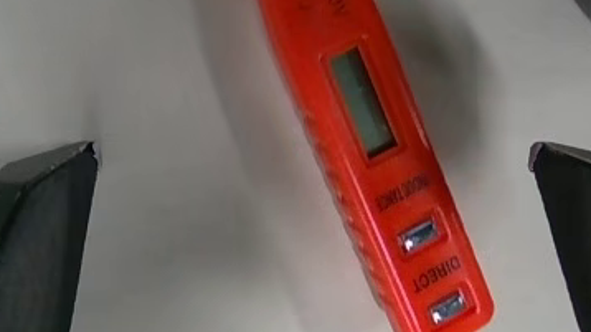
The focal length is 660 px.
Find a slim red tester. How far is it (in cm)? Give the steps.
Position in the image: (349, 90)
Endpoints: (277, 57), (378, 16)
Apparent size = √((378 - 277)² + (57 - 16)²) = 109 px
Actual size ≈ 1.6 cm
Depth = focal length · actual size / apparent size = 660 · 1.6 / 109 = 9.7 cm
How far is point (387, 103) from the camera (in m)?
0.10
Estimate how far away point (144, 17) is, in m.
0.10
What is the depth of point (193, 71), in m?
0.10
